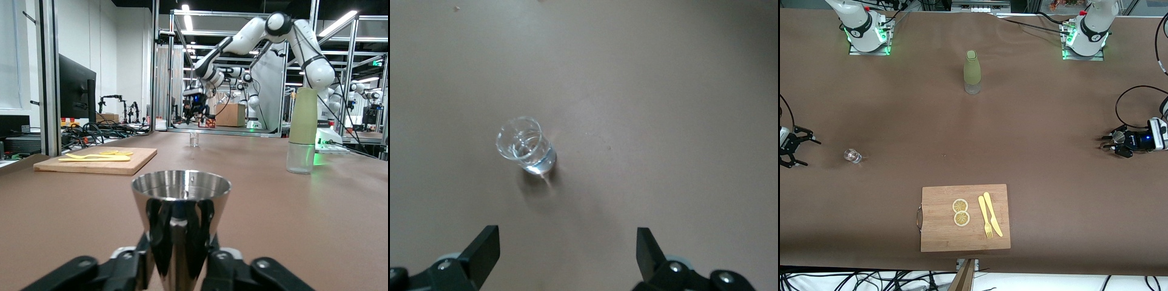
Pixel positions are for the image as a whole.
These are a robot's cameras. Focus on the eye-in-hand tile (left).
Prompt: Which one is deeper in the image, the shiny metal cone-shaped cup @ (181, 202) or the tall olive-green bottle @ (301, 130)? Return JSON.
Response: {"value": "tall olive-green bottle"}

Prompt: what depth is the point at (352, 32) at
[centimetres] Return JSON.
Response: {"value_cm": 229.7}

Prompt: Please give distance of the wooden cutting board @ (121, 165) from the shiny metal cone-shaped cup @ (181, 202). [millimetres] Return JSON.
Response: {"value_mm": 509}

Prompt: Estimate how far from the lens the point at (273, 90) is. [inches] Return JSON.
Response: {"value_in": 114.2}

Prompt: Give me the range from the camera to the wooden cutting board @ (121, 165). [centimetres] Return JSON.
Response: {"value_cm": 57.3}

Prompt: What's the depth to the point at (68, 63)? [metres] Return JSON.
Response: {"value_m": 1.233}

